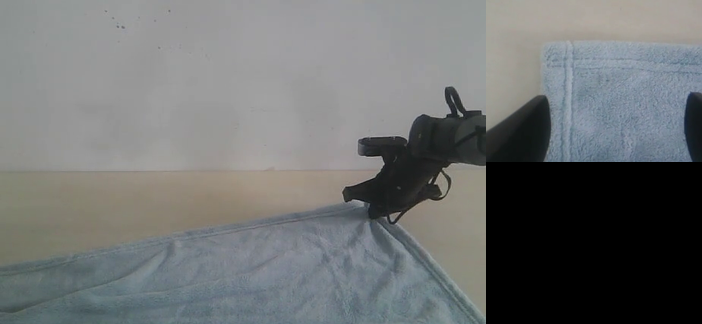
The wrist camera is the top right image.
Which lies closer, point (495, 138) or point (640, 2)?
point (495, 138)

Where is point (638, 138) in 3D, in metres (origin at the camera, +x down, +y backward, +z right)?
(0.042, -0.195, 0.032)

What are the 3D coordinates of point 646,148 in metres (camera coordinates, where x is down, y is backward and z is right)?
(0.049, -0.193, 0.038)

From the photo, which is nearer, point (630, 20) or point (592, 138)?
point (592, 138)

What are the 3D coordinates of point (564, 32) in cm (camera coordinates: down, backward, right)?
(-3.9, -21.3, -2.4)

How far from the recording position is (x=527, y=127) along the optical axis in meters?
0.093

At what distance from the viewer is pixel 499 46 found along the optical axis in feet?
0.685

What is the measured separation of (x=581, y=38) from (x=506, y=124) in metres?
0.131

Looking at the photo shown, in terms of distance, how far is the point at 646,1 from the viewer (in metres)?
0.219

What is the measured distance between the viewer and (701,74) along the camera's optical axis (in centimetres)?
20.5

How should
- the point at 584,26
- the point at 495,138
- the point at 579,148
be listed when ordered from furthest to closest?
1. the point at 584,26
2. the point at 579,148
3. the point at 495,138

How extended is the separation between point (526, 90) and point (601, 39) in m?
0.069

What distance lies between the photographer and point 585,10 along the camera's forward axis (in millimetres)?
217

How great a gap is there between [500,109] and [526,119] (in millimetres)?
113

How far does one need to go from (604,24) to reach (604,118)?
0.249 ft

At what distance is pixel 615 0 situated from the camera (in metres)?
0.220

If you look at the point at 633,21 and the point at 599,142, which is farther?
the point at 633,21

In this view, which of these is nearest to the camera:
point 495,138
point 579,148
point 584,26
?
point 495,138

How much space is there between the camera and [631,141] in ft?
0.640

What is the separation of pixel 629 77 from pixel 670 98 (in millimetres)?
35

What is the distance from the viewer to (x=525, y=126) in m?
0.093

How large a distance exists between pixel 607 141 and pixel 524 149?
4.34 inches

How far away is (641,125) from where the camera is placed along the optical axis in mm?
197
